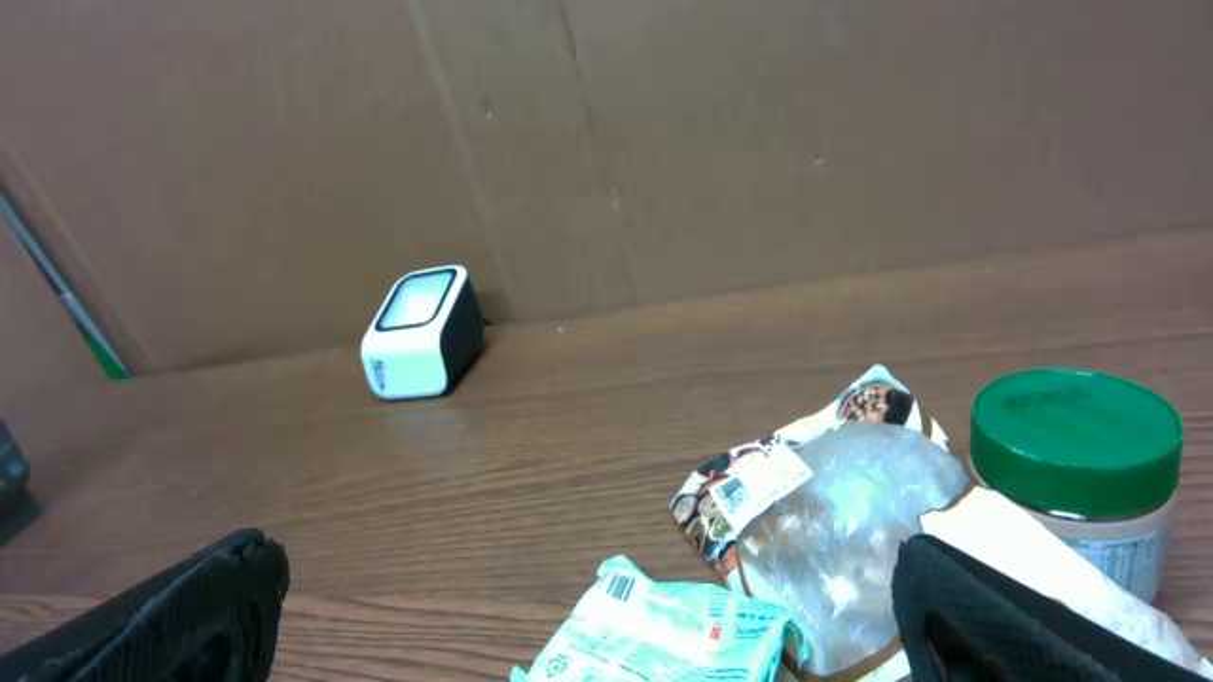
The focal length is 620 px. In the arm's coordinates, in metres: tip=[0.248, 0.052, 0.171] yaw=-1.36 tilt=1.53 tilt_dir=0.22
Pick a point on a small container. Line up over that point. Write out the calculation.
Small container: pixel (1075, 448)
Spot straight below the gripper: below the picture
Offset right in the picture: about 0.152 m
Offset up in the picture: about 0.112 m
Picture right, in the arm's axes = (cos(yaw), sin(yaw)) = (cos(-1.36), sin(-1.36)) = (0.209, -0.978)
Picture up, in the arm's axes = (-sin(yaw), cos(yaw)) = (0.978, 0.209)
Move = offset right * picture right + offset up * picture up = 0.152 * (0.209, -0.978) + 0.112 * (0.978, 0.209) = (0.141, -0.125) m
New position = tip + move = (0.248, 0.052) + (0.141, -0.125) = (0.389, -0.073) m
Distance to move = sqrt(0.141^2 + (-0.125)^2) = 0.188 m
Already lined up (within 0.02 m)? 0.188 >= 0.02, so no
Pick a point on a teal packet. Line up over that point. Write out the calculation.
Teal packet: pixel (651, 631)
Spot straight below the gripper: below the picture
Offset right in the picture: about -0.020 m
Offset up in the picture: about 0.114 m
Picture right, in the arm's axes = (cos(yaw), sin(yaw)) = (cos(-1.36), sin(-1.36)) = (0.209, -0.978)
Picture up, in the arm's axes = (-sin(yaw), cos(yaw)) = (0.978, 0.209)
Move = offset right * picture right + offset up * picture up = -0.020 * (0.209, -0.978) + 0.114 * (0.978, 0.209) = (0.107, 0.043) m
New position = tip + move = (0.248, 0.052) + (0.107, 0.043) = (0.355, 0.095) m
Distance to move = sqrt(0.107^2 + 0.043^2) = 0.115 m
Already lined up (within 0.02 m)? 0.115 >= 0.02, so no
